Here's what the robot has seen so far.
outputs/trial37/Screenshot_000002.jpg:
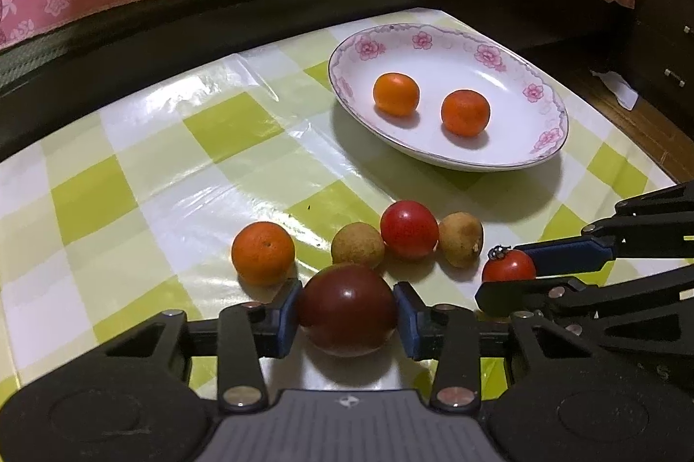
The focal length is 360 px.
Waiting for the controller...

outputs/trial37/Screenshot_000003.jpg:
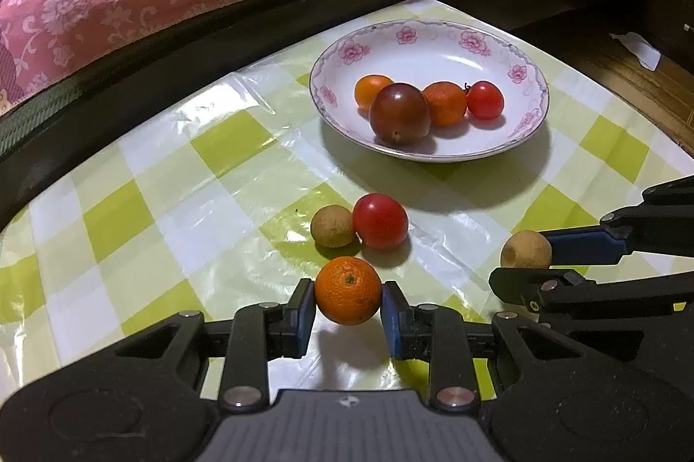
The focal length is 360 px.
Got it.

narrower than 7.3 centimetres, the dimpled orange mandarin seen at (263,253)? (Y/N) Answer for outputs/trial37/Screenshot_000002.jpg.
Y

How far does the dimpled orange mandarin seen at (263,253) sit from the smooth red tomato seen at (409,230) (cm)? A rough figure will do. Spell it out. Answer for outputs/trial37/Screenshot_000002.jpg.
Seven centimetres

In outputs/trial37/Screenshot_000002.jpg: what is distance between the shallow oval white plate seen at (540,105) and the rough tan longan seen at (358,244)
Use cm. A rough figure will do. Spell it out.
Twenty centimetres

